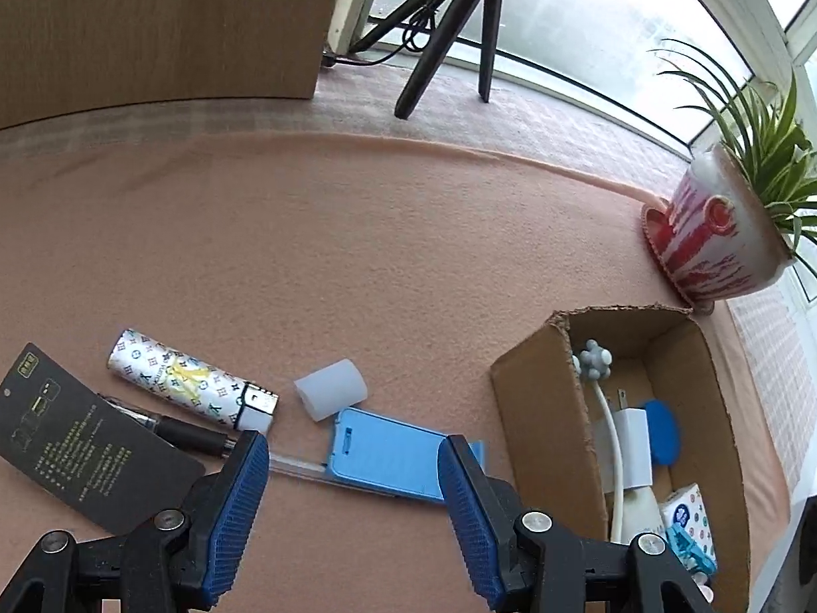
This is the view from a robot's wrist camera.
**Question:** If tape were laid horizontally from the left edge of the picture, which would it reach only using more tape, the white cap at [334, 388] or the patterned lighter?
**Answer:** the white cap

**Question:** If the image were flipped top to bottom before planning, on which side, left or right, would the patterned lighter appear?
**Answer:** left

